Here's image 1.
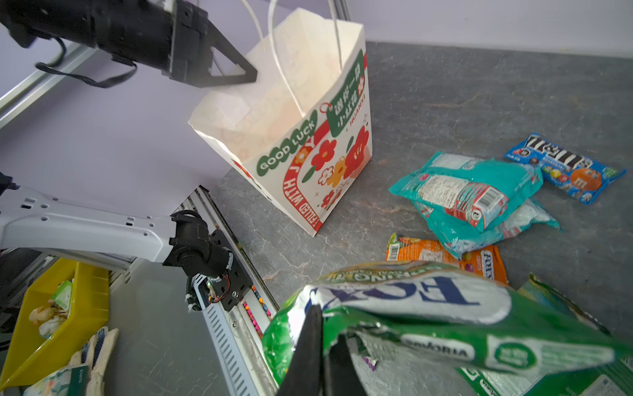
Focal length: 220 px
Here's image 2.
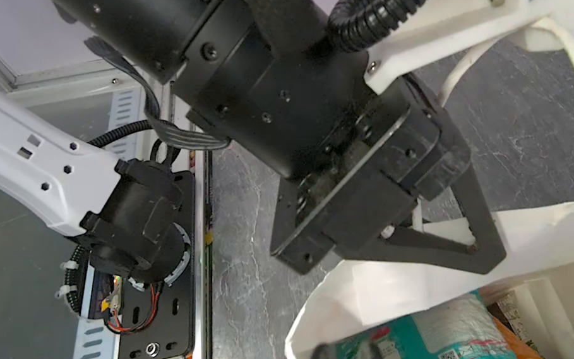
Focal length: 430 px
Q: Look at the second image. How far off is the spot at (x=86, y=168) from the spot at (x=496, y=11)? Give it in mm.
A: 327 mm
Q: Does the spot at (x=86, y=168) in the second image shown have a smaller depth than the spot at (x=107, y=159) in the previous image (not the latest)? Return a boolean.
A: True
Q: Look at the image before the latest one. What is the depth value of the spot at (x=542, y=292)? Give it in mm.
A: 255 mm
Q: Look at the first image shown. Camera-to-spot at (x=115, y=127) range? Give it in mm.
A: 536 mm
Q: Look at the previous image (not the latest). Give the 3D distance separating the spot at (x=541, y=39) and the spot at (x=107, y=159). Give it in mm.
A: 1014 mm
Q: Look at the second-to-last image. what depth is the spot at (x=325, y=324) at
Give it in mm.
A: 79 mm
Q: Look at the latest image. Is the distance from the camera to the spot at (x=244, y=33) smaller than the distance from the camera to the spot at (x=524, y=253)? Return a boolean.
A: True
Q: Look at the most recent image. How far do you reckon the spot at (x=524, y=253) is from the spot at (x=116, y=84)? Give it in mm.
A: 611 mm
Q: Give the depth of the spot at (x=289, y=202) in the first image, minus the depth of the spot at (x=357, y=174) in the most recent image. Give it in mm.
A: 194 mm
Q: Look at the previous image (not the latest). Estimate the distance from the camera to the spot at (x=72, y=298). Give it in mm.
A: 544 mm
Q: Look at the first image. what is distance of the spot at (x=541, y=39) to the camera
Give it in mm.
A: 458 mm
